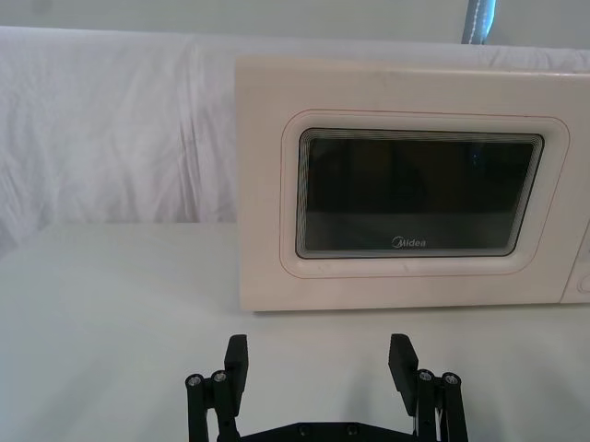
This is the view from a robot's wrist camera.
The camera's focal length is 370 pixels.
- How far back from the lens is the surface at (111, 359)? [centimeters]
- I'd say 32.5cm.
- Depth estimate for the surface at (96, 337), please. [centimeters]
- Estimated at 35.2cm.
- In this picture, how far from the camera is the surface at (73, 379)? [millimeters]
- 302mm.
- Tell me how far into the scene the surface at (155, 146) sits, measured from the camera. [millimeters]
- Somewhere near 639mm.
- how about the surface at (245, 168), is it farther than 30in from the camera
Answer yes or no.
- no
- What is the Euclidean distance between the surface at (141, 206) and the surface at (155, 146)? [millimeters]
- They're about 116mm apart.
